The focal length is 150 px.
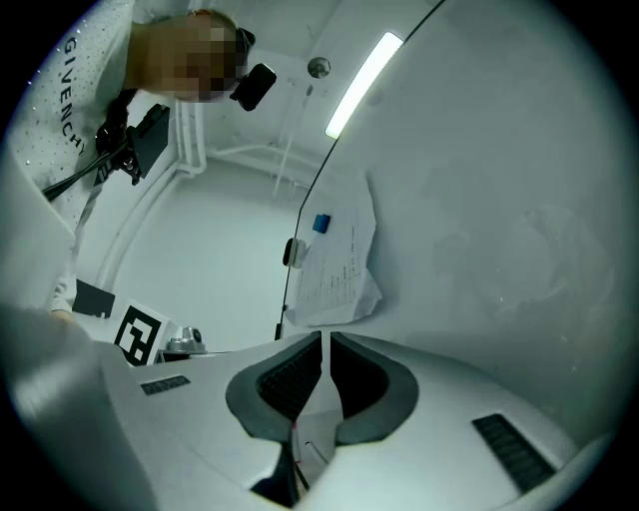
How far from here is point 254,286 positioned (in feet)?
5.581

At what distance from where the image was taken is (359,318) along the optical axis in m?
0.146

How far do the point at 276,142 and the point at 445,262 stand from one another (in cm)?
276.2

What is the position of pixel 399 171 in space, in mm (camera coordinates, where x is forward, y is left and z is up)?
(141, -85, 92)

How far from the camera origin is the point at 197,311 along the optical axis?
1319 mm

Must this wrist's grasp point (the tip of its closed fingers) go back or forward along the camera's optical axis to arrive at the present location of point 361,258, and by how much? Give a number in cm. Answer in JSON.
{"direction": "forward", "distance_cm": 5.9}

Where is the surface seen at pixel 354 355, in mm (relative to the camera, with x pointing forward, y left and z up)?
(74, -18, -55)

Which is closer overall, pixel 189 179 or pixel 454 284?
pixel 454 284

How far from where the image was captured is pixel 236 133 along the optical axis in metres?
1.795

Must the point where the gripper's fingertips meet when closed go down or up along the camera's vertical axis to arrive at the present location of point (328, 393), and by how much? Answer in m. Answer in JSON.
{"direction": "down", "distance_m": 0.121}

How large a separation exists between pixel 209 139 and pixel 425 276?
3.179 meters

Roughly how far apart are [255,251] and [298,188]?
141.5cm

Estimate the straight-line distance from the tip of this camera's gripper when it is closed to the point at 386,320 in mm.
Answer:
61

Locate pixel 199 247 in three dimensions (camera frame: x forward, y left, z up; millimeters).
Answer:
(1549, 1501, 110)

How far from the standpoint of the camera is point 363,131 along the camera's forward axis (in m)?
0.263

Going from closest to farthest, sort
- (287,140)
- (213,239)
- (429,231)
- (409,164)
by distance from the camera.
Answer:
(429,231) < (409,164) < (213,239) < (287,140)

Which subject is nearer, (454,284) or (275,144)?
(454,284)

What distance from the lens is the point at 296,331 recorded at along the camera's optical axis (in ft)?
1.094

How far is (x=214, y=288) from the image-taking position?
1489 millimetres

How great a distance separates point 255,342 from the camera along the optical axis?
58.14 inches

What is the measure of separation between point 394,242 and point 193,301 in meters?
1.982

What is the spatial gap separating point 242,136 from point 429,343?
2.962m

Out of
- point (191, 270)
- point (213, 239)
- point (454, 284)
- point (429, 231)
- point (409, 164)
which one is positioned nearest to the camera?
point (454, 284)

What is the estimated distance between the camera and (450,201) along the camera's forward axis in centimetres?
8.4

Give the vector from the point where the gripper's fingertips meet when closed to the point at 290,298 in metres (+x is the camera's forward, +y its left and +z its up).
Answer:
(0.373, 0.098, -0.088)

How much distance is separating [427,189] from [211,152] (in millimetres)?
2663

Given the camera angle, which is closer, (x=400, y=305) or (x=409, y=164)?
(x=400, y=305)
